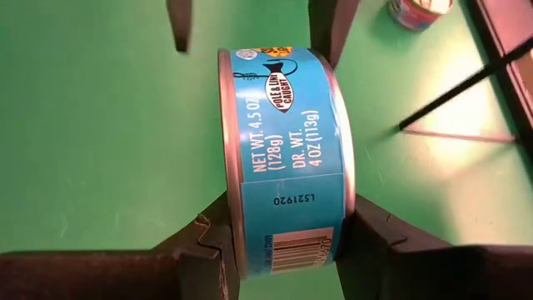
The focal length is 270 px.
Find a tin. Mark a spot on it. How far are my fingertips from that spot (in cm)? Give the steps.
Where the fingertips would meet: pixel (291, 194), depth ≈ 10.9 cm
Tin: pixel (285, 158), depth ≈ 6.7 cm
Forward = object depth - fingertip depth = 6.7 - 10.9 = -4.2 cm
Right of the fingertips ≈ -0.6 cm
Down from the fingertips ≈ -1.6 cm
Distance = √(forward² + right² + down²) = √((-4.2)² + (-0.6)² + (-1.6)²) = 4.5 cm
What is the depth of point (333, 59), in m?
0.11
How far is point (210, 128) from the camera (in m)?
0.28
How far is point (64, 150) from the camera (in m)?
0.24
